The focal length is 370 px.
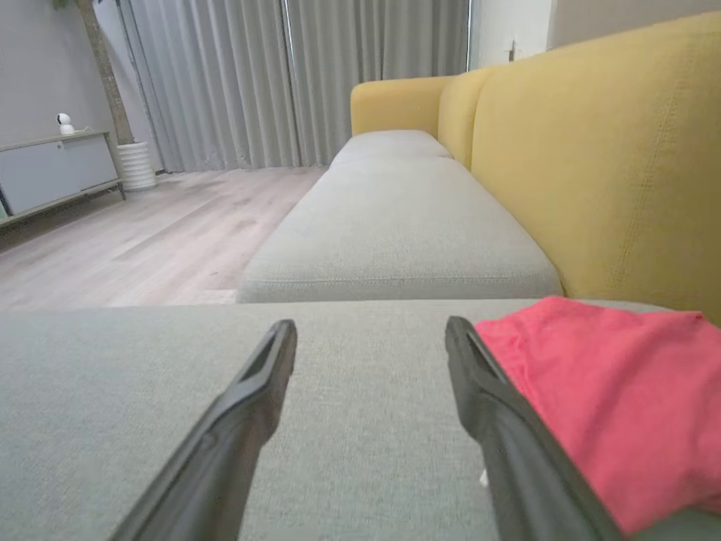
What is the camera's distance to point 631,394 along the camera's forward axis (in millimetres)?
209

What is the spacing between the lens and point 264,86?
3.52m

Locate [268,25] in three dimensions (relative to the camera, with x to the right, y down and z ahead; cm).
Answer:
(-79.4, -210.8, 332.7)

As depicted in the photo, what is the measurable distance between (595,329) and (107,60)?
3.77 metres

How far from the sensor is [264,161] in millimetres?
3788

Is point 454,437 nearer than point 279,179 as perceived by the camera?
Yes

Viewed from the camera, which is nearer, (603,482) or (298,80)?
(603,482)

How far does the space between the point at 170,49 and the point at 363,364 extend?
412.8cm

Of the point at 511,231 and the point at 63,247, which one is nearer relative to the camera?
the point at 511,231

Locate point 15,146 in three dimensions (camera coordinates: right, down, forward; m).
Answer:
(-1.853, -0.666, 1.986)

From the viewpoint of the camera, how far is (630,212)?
488 millimetres

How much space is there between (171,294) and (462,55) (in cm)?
317.1

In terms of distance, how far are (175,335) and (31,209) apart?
239.9cm

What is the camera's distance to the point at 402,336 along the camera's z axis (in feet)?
1.19

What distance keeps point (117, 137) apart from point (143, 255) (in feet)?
6.24

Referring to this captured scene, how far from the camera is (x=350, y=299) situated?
59.5cm

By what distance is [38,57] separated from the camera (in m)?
2.45

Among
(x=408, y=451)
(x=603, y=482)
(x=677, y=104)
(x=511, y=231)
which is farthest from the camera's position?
(x=511, y=231)

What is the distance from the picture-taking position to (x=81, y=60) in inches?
110.51

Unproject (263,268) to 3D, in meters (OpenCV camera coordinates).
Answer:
(-0.167, -0.003, 0.640)

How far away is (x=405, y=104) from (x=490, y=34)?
0.67m

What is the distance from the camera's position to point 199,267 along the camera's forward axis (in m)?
1.55

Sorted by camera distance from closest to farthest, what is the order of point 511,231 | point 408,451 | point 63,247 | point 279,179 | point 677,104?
point 408,451 < point 677,104 < point 511,231 < point 63,247 < point 279,179
